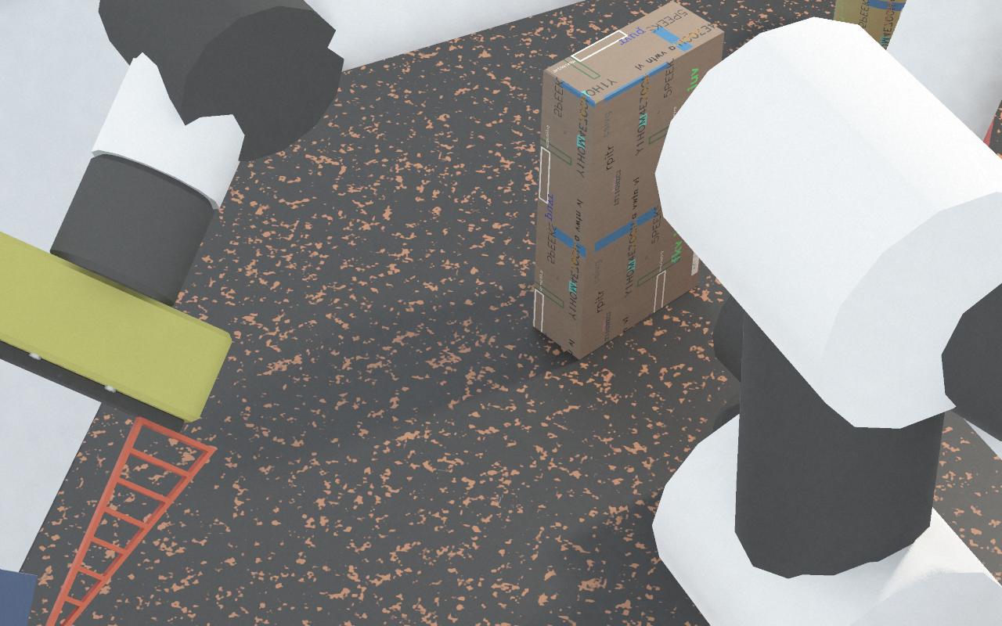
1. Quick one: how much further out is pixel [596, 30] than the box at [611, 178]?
0.31 m.
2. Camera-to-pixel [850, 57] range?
0.88 m.
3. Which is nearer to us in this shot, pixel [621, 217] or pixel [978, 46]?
Pixel [978, 46].
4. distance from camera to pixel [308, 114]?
1.03 m.
